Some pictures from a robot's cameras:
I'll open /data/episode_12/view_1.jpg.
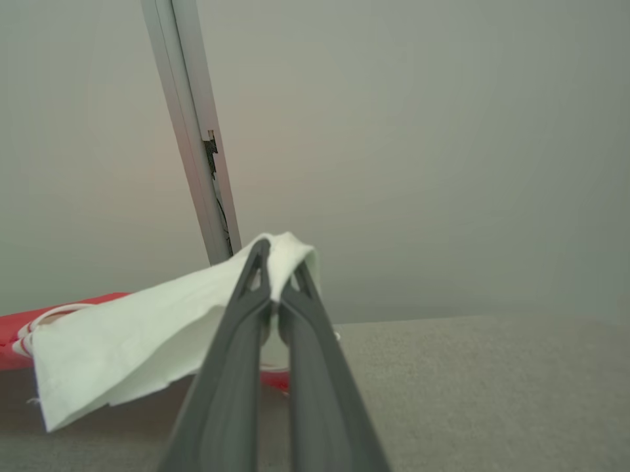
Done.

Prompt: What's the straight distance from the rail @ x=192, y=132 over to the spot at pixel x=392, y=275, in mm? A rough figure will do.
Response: 401 millimeters.

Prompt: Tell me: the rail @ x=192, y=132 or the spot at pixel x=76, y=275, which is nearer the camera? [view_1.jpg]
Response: The rail @ x=192, y=132.

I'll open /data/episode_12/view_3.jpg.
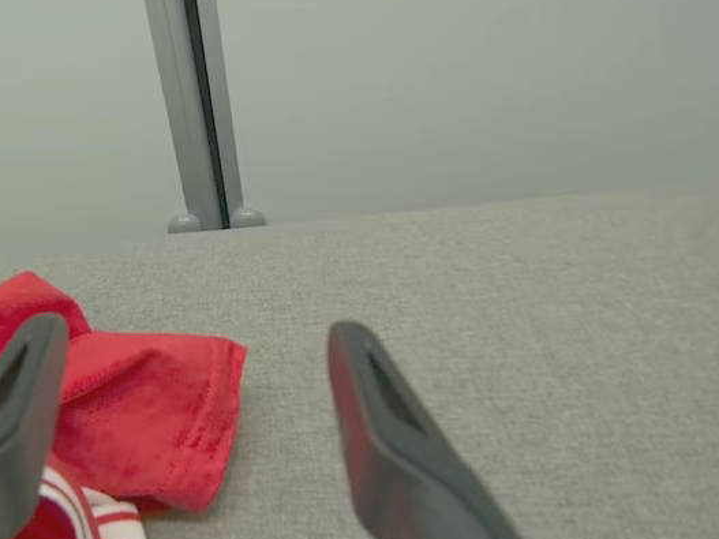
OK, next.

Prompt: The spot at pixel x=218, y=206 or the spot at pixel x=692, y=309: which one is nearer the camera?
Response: The spot at pixel x=692, y=309.

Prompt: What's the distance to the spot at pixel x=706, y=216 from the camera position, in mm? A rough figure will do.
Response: 415 millimeters.

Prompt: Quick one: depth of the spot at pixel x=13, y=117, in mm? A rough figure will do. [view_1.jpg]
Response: 423 millimeters.

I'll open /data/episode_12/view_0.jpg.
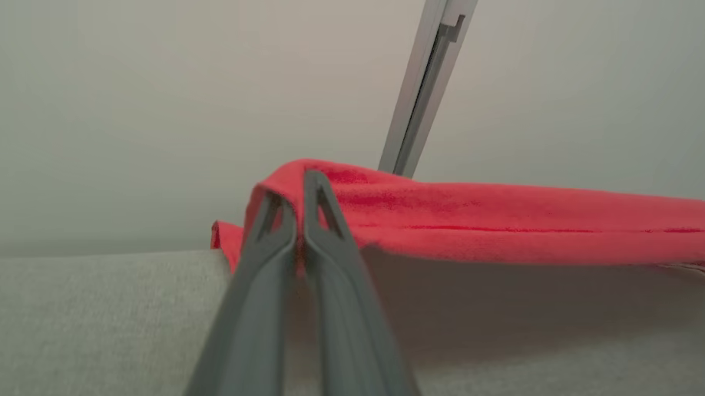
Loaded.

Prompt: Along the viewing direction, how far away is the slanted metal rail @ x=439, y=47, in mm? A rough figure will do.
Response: 487 millimeters.

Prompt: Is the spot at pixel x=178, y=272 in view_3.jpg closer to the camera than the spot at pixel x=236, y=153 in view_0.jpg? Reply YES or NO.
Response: YES.

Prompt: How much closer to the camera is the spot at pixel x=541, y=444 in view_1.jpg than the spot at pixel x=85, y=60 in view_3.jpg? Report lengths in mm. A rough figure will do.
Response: 411 millimeters.

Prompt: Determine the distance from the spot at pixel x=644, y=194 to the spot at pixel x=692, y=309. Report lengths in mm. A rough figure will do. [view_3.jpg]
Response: 136 millimeters.

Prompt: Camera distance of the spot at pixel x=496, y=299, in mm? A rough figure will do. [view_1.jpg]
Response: 602 millimeters.

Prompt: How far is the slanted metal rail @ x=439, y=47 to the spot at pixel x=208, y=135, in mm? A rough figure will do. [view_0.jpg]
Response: 320 millimeters.

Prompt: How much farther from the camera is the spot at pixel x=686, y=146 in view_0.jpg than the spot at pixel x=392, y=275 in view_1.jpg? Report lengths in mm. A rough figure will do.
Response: 125 millimeters.

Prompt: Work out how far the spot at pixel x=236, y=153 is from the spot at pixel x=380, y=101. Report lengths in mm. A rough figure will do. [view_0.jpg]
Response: 205 millimeters.

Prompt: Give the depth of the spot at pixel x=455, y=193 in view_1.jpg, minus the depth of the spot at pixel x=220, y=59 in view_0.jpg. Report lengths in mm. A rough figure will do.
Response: 90 millimeters.

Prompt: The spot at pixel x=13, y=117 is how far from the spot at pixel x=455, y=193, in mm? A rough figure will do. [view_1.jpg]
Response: 679 millimeters.

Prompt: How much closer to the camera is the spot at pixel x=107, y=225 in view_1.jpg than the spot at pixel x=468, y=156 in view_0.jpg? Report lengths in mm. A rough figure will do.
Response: 86 millimeters.

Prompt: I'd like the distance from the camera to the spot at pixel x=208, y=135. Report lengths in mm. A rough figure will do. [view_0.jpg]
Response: 467 millimeters.

